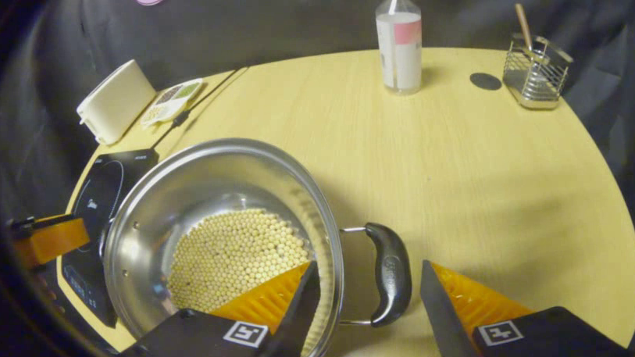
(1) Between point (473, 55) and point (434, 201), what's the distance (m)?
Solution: 0.38 metres
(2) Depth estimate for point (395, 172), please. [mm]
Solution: 263 millimetres
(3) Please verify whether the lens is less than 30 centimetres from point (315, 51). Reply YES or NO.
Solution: NO
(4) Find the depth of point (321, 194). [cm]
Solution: 18 centimetres
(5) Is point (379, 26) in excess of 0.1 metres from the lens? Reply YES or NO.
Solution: YES
